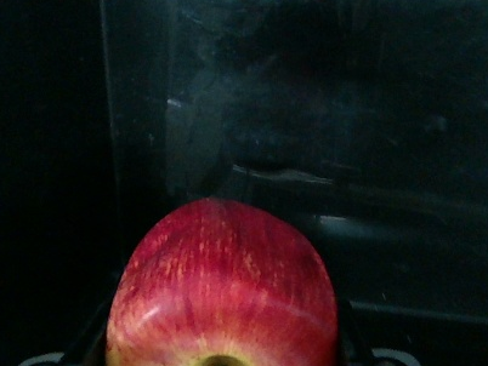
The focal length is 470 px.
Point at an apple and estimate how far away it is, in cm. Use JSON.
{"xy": [222, 313], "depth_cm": 12.1}
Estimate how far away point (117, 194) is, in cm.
24.1
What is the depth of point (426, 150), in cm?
21.2
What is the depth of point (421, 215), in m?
0.225
